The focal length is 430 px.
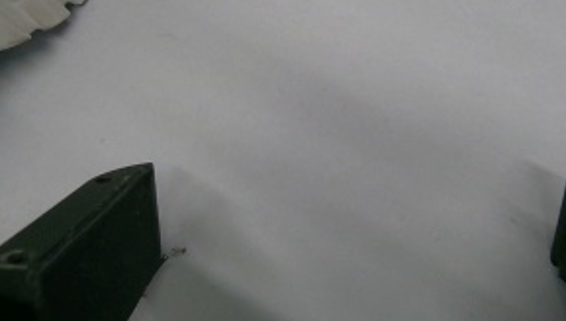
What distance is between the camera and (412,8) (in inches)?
5.14

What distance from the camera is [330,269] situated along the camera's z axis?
10.1 centimetres

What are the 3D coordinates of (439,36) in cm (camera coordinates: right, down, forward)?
(4.8, -3.8, 12.5)

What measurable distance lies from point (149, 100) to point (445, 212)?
0.285 feet

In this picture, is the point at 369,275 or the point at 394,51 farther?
the point at 394,51

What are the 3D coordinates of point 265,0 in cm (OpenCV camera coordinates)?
(-0.5, -5.2, 13.7)

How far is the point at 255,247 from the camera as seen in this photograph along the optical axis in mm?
105

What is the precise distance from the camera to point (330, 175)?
111mm

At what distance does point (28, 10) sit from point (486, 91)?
133 millimetres

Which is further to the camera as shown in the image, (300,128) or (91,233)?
(300,128)

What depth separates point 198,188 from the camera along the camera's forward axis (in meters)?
0.112

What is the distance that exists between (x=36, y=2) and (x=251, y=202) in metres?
0.088

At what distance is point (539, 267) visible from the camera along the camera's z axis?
0.316 ft

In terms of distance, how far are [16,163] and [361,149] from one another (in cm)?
9.4

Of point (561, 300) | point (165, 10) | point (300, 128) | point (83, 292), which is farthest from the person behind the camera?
point (165, 10)

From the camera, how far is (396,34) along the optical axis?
12.7 centimetres

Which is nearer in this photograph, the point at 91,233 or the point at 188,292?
the point at 91,233

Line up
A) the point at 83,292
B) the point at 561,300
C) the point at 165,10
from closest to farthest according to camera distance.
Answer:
1. the point at 83,292
2. the point at 561,300
3. the point at 165,10

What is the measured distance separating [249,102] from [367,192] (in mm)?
42

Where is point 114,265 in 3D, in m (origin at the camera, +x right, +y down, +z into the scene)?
(-0.028, 0.017, 0.073)

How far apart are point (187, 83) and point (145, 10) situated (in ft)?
0.109

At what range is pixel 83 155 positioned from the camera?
11.2cm

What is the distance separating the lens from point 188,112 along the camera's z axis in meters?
0.122
